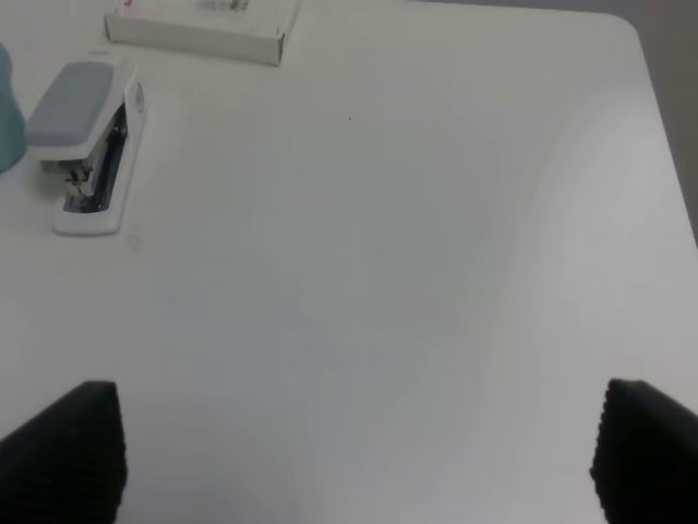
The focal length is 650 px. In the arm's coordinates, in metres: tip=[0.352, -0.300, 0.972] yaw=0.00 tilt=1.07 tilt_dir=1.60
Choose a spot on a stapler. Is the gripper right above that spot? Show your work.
Stapler: at (86, 145)
Going straight down, the gripper lands: below the image
Error right in the image ~ -0.172 m
Error up in the image ~ 0.262 m
Image right, in the arm's axes = (cos(yaw), sin(yaw)) = (cos(0.00), sin(0.00)) = (1.000, 0.000)
Image up, in the arm's axes = (-sin(yaw), cos(yaw)) = (0.000, 1.000)
Move = error right * image right + error up * image up = -0.172 * (1.000, 0.000) + 0.262 * (0.000, 1.000) = (-0.172, 0.262) m
Goal = tip + move = (0.352, -0.300) + (-0.172, 0.262) = (0.180, -0.038) m
Length of the move = sqrt((-0.172)**2 + 0.262**2) = 0.313 m
Lined up (within 0.02 m)? 0.313 >= 0.02, so no
